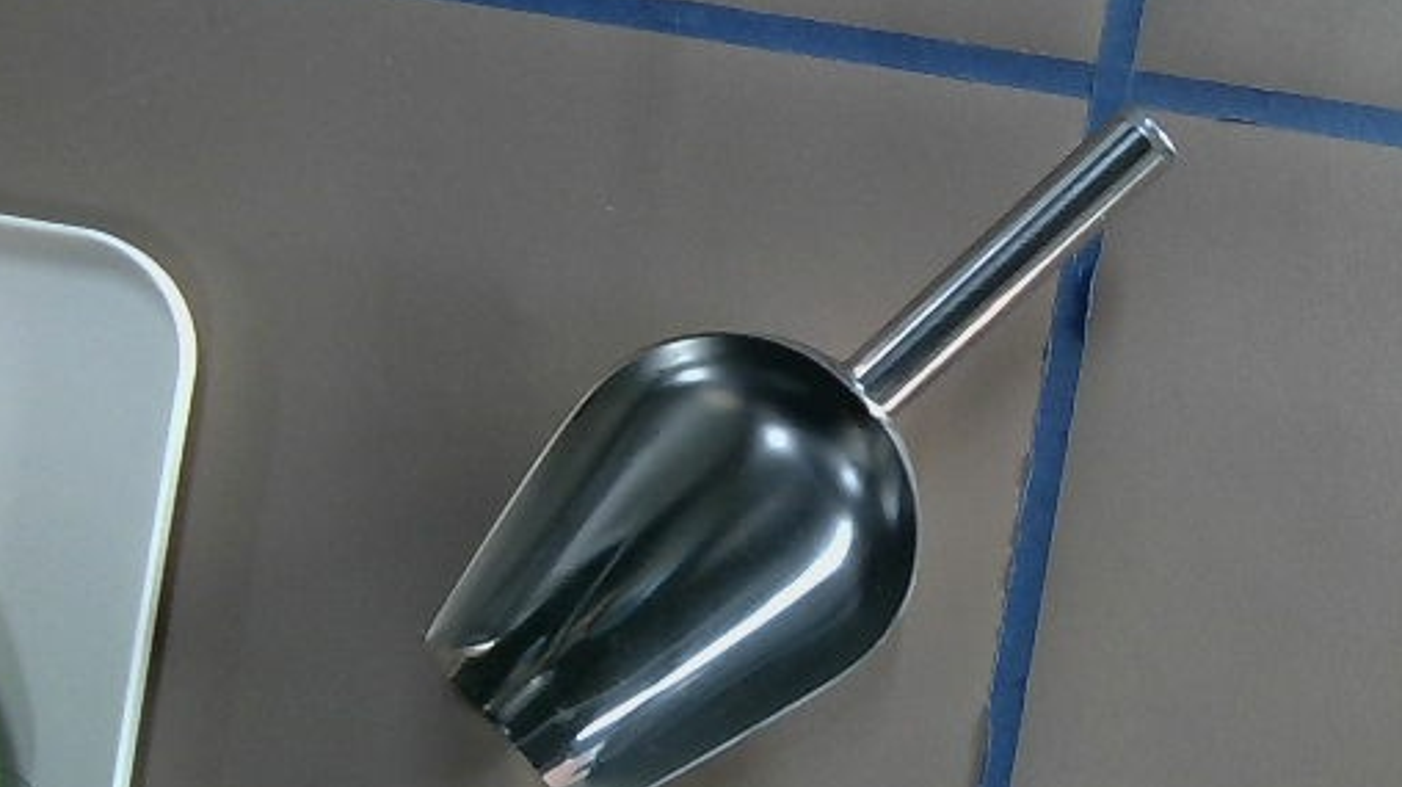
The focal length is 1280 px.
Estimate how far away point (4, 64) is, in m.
0.368
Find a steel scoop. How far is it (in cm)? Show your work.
Location: (702, 553)
Opposite edges: (498, 723), (1167, 138)
Size in pixels = √((1167 − 498)² + (723 − 138)²) = 889 px
True size ≈ 23.4 cm
Distance = focal length × true size ÷ size in pixels = 1280 × 23.4 ÷ 889 = 33.7 cm
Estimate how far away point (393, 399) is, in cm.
36.7
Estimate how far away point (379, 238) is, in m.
0.366
